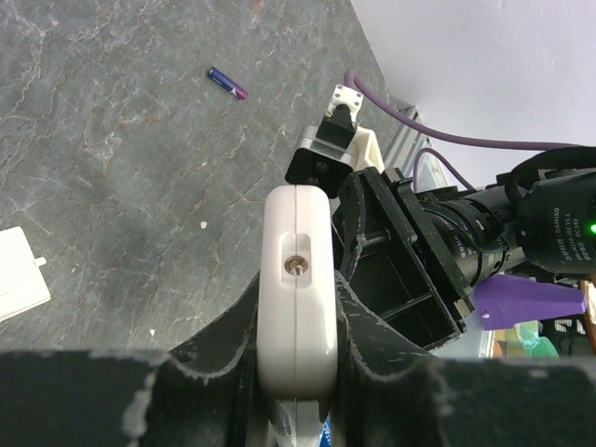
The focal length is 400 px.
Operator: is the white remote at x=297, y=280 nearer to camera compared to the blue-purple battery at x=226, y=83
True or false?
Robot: True
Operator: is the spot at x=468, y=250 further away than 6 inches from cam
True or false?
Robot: True
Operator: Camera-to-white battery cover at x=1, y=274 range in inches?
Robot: 9
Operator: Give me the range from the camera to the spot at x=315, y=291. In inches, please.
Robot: 3
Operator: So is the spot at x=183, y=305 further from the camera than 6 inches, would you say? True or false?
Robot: True
